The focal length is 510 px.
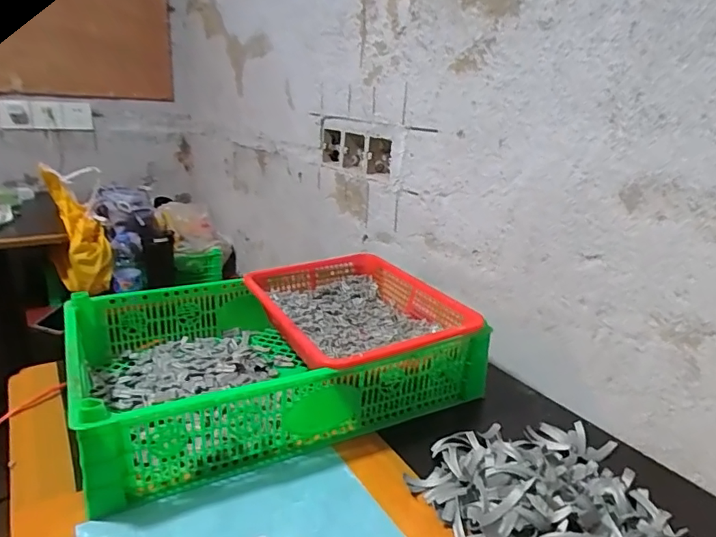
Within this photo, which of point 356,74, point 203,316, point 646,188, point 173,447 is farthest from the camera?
point 356,74

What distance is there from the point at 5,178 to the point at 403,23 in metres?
1.39

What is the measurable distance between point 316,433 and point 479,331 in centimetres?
23.3

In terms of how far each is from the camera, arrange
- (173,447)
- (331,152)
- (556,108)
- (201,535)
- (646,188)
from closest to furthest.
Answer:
(201,535) → (173,447) → (646,188) → (556,108) → (331,152)

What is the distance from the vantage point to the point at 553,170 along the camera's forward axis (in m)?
0.64

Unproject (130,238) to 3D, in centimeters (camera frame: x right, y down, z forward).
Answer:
(-59.9, -8.0, 134.0)

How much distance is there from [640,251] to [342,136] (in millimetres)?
639

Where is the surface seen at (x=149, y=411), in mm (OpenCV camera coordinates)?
(-182, 125, 444)

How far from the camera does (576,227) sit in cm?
61.4

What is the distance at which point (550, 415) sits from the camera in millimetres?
635

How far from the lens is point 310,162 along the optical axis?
115.5 cm

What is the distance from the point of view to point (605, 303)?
0.60m

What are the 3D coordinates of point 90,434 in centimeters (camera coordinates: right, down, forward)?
(-22.2, 13.8, 42.2)

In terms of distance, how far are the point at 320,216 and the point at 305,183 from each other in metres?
0.10

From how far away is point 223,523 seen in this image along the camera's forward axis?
0.45 metres

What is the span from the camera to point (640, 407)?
0.58m

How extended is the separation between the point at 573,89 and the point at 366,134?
435 millimetres

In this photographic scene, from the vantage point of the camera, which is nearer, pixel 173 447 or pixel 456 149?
pixel 173 447

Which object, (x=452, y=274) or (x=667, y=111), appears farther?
(x=452, y=274)

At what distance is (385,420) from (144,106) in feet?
5.22

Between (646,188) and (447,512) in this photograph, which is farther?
(646,188)

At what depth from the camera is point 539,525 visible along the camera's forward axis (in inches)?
17.44

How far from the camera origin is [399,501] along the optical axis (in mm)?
492
